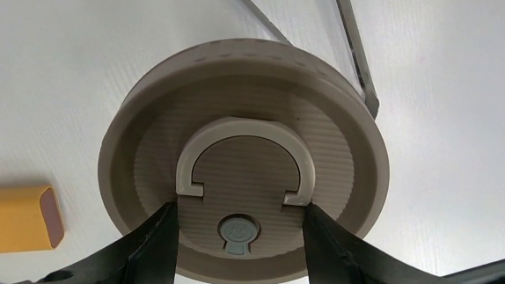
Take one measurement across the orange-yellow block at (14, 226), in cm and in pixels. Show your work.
Actual span ≈ 5.1 cm
Endpoints: (12, 188), (16, 251)
Span in the image = √((16 − 12)² + (251 − 188)²) = 63 px
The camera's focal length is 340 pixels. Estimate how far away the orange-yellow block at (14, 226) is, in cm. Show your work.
Depth = focal length × actual span ÷ span in the image = 340 × 5.1 ÷ 63 = 27.5 cm
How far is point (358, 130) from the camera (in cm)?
12.3
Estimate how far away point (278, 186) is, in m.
0.133
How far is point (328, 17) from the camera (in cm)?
25.2
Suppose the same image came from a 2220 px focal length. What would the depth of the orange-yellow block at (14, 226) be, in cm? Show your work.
Depth = focal length × actual span ÷ span in the image = 2220 × 5.1 ÷ 63 = 179.7 cm
